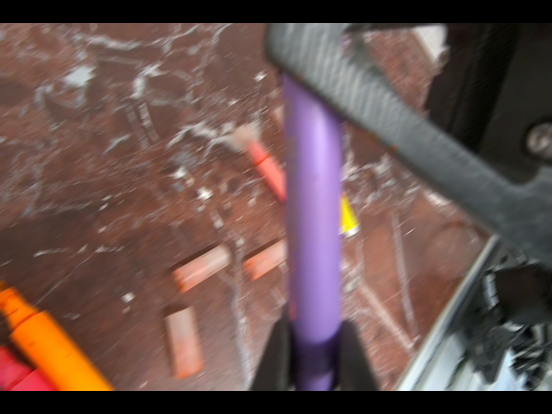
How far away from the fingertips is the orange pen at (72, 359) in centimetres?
15.4 centimeters
